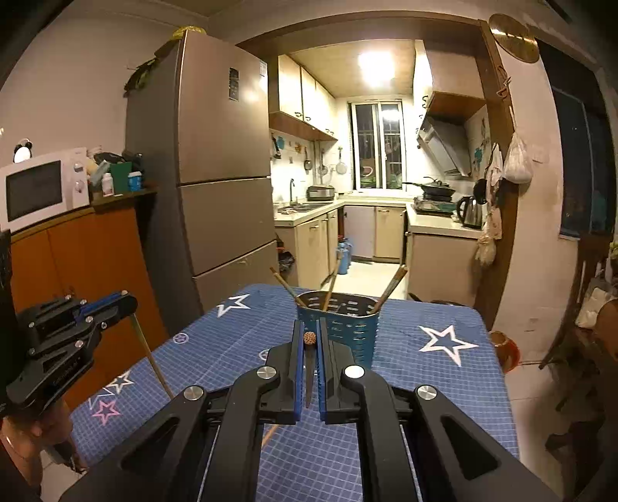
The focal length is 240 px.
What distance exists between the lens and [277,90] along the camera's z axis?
153.3cm

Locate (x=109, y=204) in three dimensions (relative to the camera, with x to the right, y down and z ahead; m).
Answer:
(-0.769, -0.225, 0.659)

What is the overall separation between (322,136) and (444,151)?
1.584 metres

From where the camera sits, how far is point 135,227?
0.795 meters

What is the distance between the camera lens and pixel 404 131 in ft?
9.162

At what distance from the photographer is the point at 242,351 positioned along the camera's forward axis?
19.66 inches

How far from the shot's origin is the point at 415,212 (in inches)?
74.31

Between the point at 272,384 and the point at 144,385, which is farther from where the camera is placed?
the point at 144,385

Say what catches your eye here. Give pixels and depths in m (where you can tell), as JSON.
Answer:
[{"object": "holder", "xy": [343, 331], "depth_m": 0.387}, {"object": "tablecloth", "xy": [449, 382], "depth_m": 0.353}, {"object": "dark chopstick", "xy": [309, 370]}]

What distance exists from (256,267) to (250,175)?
453mm

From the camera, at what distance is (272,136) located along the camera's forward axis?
224.6 cm

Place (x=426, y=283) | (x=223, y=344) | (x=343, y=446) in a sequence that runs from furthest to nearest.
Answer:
(x=426, y=283) > (x=223, y=344) > (x=343, y=446)

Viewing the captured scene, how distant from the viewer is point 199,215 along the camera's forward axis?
0.824m

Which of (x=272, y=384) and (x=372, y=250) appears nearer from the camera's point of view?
(x=272, y=384)

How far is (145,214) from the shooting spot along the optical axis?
0.921m

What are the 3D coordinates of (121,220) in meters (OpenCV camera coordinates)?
(-0.748, -0.172, 0.729)

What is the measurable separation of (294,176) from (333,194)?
600mm

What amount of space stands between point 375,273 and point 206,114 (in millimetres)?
2401
